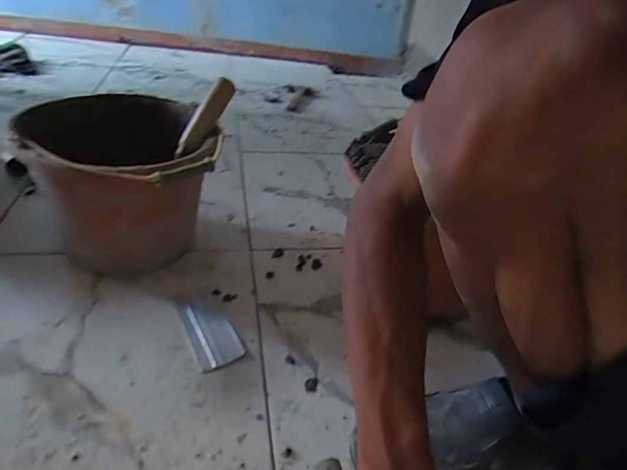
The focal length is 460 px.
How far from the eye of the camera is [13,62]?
4.269 feet

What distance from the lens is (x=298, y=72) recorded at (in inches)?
66.44

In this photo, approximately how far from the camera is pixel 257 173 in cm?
96.2

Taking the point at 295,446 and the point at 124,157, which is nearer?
the point at 295,446

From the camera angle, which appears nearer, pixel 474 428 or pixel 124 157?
pixel 474 428

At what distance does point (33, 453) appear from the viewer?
0.428m

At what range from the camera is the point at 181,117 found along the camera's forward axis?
0.735m

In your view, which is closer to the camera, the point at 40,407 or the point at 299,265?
the point at 40,407

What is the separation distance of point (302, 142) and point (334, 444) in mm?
821

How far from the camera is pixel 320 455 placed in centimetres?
45.6

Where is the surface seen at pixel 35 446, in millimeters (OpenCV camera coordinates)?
(-266, 202, 435)

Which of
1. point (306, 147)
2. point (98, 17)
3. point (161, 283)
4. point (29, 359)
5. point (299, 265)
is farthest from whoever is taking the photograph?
point (98, 17)

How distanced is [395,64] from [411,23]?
15.8 centimetres

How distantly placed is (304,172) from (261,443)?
0.648 metres

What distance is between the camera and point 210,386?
51.2 cm

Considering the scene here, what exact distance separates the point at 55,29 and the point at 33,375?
1.553 m

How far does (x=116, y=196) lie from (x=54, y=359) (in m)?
0.198

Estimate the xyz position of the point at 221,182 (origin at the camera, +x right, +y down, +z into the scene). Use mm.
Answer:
(-183, -105, 911)

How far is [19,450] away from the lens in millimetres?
430

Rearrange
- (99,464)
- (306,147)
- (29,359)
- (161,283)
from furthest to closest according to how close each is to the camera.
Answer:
(306,147) → (161,283) → (29,359) → (99,464)

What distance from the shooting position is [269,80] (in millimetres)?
1578

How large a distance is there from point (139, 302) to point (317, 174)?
1.690ft

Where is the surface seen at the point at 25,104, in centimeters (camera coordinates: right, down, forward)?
(-71.3, -32.3, 112.5)
